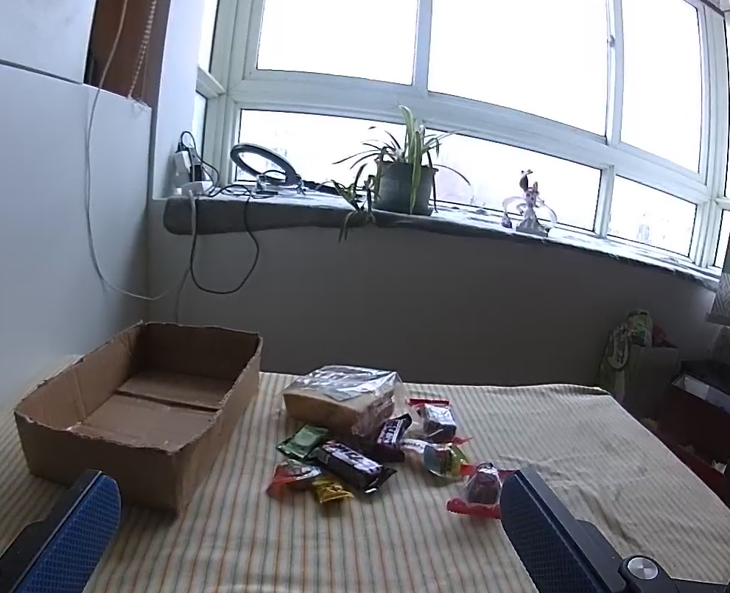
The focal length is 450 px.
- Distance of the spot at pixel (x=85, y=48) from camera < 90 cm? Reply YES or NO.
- YES
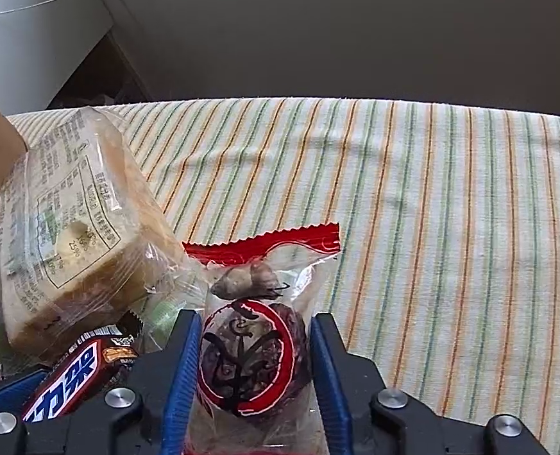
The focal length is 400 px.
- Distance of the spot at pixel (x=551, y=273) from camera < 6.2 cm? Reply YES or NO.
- NO
